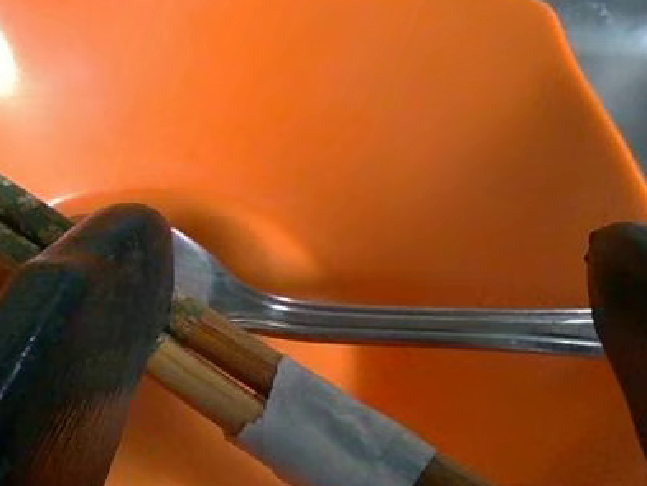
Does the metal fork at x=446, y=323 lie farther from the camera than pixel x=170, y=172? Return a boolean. False
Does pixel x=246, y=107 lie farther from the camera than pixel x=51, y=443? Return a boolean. True
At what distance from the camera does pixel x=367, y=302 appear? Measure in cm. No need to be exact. Somewhere near 17 centimeters.
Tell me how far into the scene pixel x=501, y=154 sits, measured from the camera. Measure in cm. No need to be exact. Estimated at 16 centimeters.
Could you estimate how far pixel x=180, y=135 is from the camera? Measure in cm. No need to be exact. About 17 centimeters from the camera.
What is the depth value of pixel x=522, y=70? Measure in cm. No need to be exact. 16 centimeters, roughly.
